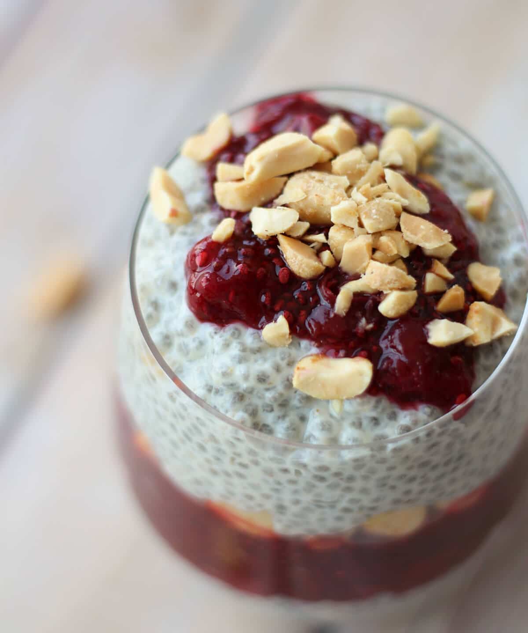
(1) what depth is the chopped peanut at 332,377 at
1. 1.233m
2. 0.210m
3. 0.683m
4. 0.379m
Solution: 2
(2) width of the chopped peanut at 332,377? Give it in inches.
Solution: 0.3in.
